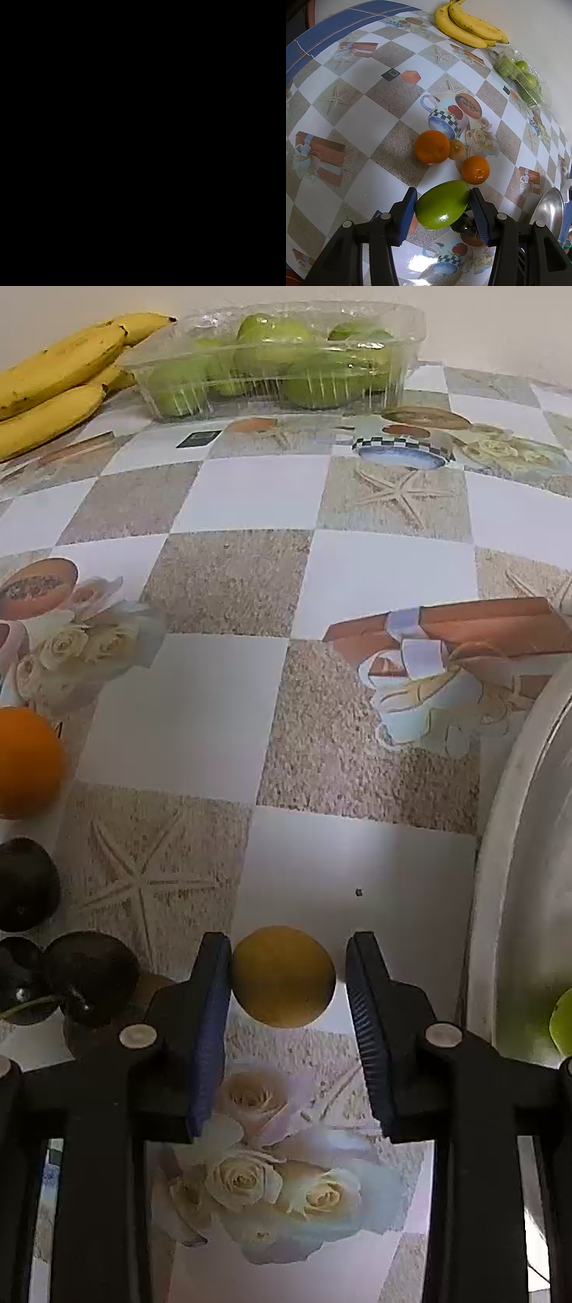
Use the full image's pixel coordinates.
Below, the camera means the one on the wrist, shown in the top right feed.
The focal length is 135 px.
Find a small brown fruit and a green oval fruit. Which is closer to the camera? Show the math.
Small brown fruit: pixel (457, 149), depth: about 15.9 cm
Green oval fruit: pixel (441, 208), depth: about 10.1 cm
Compare the depths: 10.1 < 15.9
Closer to the camera: green oval fruit
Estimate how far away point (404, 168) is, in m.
0.153
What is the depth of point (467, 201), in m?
0.115
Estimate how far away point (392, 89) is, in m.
0.164
